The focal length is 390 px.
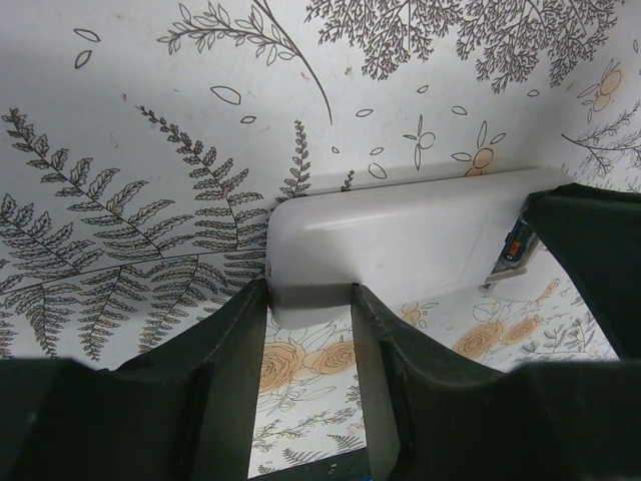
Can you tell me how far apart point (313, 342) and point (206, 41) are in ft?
0.449

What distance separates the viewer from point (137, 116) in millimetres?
101

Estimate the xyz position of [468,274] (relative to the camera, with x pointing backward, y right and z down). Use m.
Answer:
(-0.172, 0.068, 0.013)

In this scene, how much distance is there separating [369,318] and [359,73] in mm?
71

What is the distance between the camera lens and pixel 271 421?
21.9 centimetres

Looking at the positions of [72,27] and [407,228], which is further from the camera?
[407,228]

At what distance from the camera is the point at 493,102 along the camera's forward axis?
0.141 metres

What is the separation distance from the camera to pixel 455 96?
0.438 feet

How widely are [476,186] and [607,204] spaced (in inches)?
1.67

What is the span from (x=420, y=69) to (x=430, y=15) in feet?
0.049

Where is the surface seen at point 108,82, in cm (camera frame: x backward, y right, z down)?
(-9.4, -4.9, -3.9)

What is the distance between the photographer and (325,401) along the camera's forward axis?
22.8 centimetres

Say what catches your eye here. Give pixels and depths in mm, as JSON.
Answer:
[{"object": "white remote control", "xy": [401, 239], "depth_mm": 141}, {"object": "red battery", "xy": [513, 246], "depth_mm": 176}]

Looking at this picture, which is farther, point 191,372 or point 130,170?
point 130,170

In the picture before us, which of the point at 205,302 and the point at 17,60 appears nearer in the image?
the point at 17,60

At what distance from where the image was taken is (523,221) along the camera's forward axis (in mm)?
164

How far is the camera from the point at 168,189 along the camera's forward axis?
4.58 inches

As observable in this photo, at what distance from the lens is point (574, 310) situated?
0.936 feet
